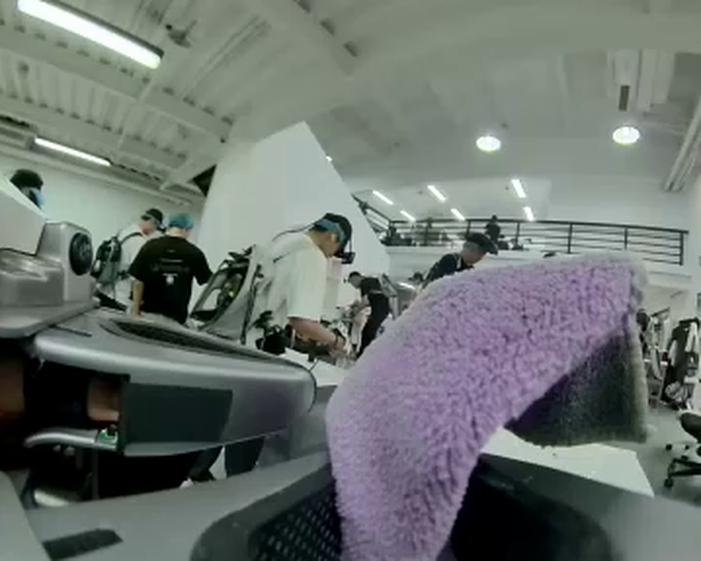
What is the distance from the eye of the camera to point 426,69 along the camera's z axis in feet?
5.264

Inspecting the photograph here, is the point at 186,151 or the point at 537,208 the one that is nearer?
the point at 186,151

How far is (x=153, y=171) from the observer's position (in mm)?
4680

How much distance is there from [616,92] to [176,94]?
5995 mm

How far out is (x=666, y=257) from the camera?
3.503 m

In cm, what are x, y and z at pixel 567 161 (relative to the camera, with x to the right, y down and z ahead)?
(446.9, -266.8, 496.7)

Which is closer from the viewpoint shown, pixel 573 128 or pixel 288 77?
pixel 288 77

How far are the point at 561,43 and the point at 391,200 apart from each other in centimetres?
634.0

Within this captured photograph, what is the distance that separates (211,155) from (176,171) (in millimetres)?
1233

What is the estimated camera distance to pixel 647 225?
395.0 centimetres

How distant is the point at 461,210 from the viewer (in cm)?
723.7

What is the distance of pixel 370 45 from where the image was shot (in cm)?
173.2

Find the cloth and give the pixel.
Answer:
(471,386)

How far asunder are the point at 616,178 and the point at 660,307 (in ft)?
9.549

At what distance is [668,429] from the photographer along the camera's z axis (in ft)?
5.953

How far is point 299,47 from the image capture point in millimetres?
1898

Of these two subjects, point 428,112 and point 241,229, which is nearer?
point 241,229

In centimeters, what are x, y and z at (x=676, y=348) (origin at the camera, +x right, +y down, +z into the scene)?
(511.4, 102.7, 282.2)
